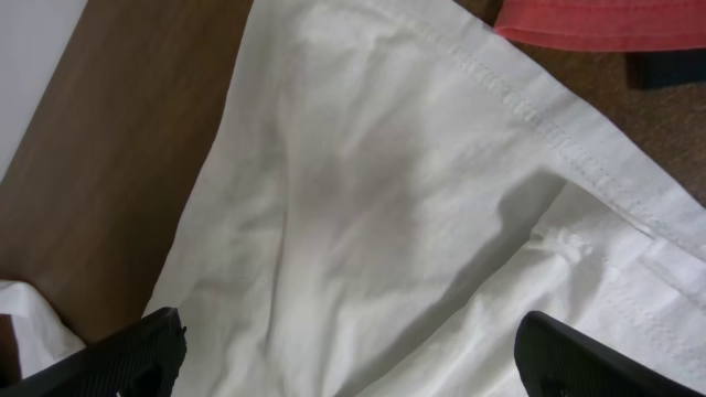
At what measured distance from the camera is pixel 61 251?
14.24 inches

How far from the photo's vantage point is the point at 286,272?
22.6 centimetres

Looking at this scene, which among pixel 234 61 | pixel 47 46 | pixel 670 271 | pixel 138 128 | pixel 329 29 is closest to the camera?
pixel 670 271

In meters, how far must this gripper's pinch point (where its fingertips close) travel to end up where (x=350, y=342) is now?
0.126

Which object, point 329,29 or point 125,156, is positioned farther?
point 125,156

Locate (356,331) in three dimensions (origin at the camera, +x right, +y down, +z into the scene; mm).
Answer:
(4, 78, 207)

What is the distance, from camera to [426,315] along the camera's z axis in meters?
0.186

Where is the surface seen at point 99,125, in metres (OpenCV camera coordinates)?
(-0.212, -0.061, 0.301)

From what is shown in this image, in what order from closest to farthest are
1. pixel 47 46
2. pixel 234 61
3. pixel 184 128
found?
1. pixel 234 61
2. pixel 184 128
3. pixel 47 46

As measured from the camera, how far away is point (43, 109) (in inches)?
13.32

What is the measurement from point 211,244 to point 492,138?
19.9cm

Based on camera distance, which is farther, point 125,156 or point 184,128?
point 125,156

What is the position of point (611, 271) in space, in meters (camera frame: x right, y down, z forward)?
(0.107, 0.031, 0.145)

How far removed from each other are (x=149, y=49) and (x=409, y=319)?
0.258m

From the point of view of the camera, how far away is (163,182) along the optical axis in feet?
0.889

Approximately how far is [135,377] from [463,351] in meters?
0.151

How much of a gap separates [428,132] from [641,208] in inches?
3.58

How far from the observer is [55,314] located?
0.386 metres

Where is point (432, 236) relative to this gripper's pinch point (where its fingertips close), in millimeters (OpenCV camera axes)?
(42, -15, 84)

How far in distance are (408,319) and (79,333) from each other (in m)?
0.366

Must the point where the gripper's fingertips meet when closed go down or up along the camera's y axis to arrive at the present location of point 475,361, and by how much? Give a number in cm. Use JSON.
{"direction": "down", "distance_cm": 4.7}

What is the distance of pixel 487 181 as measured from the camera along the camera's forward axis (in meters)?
0.164

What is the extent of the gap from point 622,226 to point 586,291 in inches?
1.22

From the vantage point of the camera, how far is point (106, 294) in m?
0.331

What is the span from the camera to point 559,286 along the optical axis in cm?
15.5

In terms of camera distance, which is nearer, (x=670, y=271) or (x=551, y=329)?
(x=551, y=329)

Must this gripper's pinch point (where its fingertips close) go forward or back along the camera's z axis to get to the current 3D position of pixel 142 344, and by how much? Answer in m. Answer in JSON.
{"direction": "back", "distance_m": 0.019}
